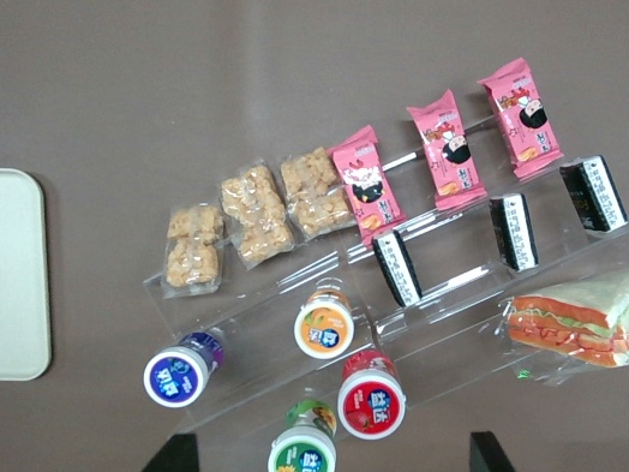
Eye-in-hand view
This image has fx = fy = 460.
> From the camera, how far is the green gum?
Somewhere near 14.8 inches.
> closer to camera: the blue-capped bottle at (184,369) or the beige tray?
The blue-capped bottle is closer to the camera.
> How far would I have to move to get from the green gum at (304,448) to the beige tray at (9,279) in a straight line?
Just about 18.5 inches.
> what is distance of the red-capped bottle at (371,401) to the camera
About 14.6 inches from the camera.
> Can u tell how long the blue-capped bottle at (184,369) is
I'd put the blue-capped bottle at (184,369) at 3.5 inches.
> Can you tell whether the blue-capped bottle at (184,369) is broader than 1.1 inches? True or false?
true
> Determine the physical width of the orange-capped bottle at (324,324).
Around 2.1 inches across.
